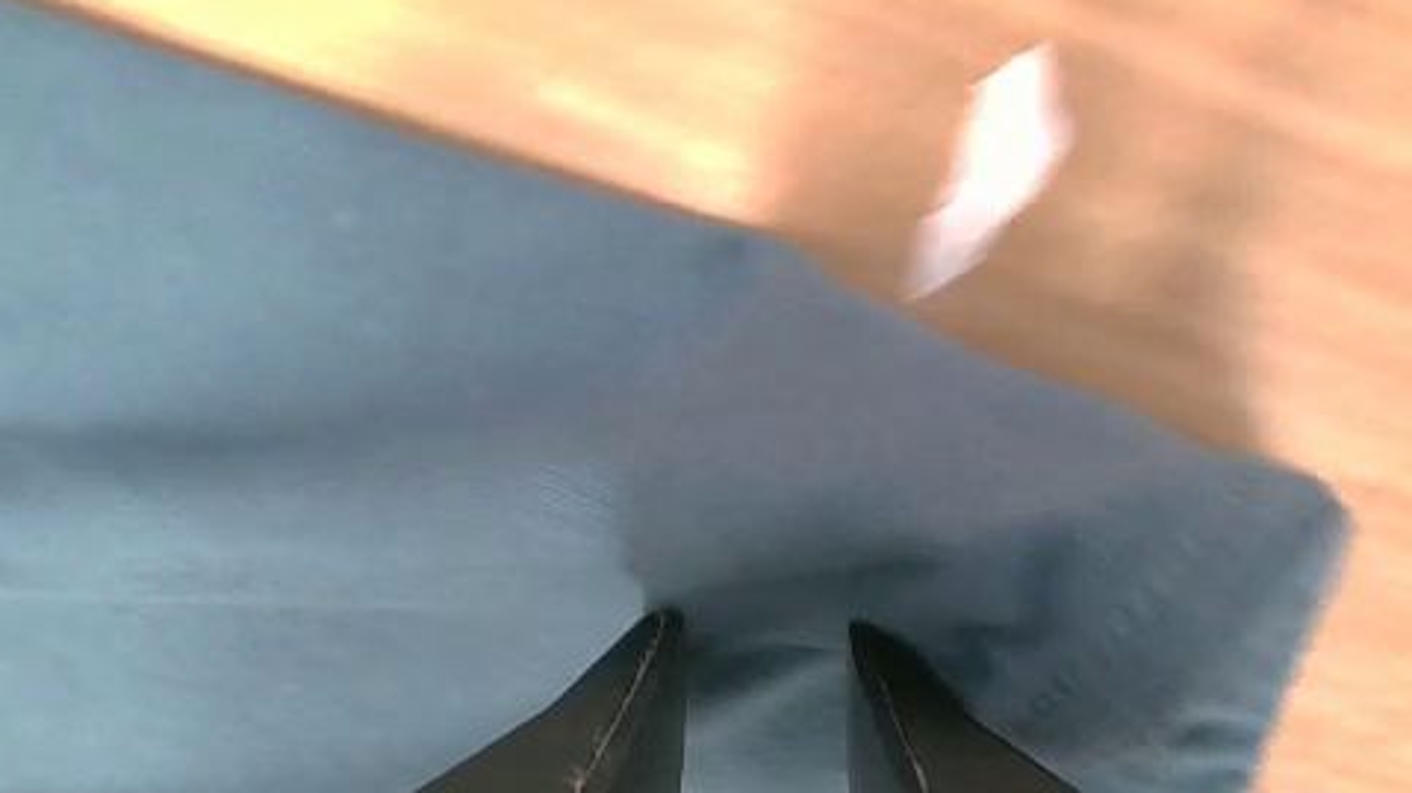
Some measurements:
The real-world length of the small white scrap near (1015, 134) comes to approximately 27 mm.
The small white scrap near (1015, 134) measures 11 mm across.
Straight-line distance, the small white scrap near (1015, 134) to the blue-grey cloth near (281, 428): 100 mm.
